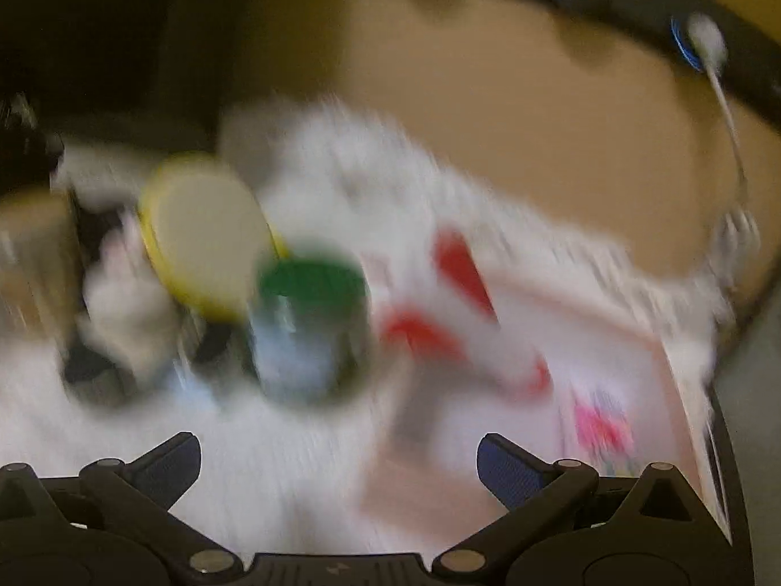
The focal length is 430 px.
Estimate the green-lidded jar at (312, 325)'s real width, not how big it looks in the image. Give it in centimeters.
The estimated width of the green-lidded jar at (312, 325) is 7.0 centimeters.

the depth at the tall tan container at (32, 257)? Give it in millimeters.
In camera coordinates, the tall tan container at (32, 257) has a depth of 236 millimeters.

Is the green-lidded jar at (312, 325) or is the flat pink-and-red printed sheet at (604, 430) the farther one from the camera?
Between the green-lidded jar at (312, 325) and the flat pink-and-red printed sheet at (604, 430), the more distant from the lens is the flat pink-and-red printed sheet.

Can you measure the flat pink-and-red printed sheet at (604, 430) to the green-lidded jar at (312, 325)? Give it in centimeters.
The Euclidean distance from the flat pink-and-red printed sheet at (604, 430) to the green-lidded jar at (312, 325) measures 21.9 centimeters.

